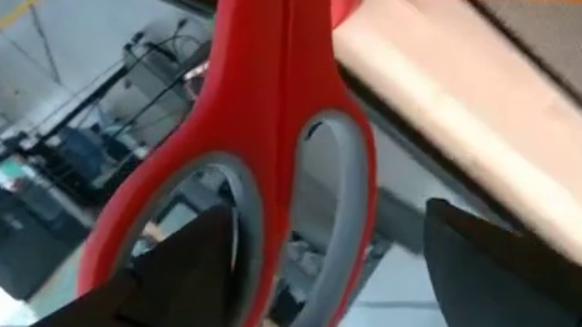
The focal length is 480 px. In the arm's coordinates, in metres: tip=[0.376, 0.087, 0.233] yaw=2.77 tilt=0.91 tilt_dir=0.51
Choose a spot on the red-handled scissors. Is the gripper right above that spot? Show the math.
Red-handled scissors: pixel (276, 145)
Spot straight below the gripper: (323, 218)
Offset right in the picture ≈ -0.015 m
Offset up in the picture ≈ 0.016 m
Picture right, in the arm's axes = (cos(yaw), sin(yaw)) = (cos(2.77), sin(2.77)) = (-0.932, 0.363)
Picture up, in the arm's axes = (-sin(yaw), cos(yaw)) = (-0.363, -0.932)
Move = offset right * picture right + offset up * picture up = -0.015 * (-0.932, 0.363) + 0.016 * (-0.363, -0.932) = (0.008, -0.020) m
New position = tip + move = (0.376, 0.087) + (0.008, -0.020) = (0.384, 0.067) m
Distance to move = sqrt(0.008^2 + (-0.020)^2) = 0.022 m
Lined up (within 0.02 m)? 0.022 >= 0.02, so no
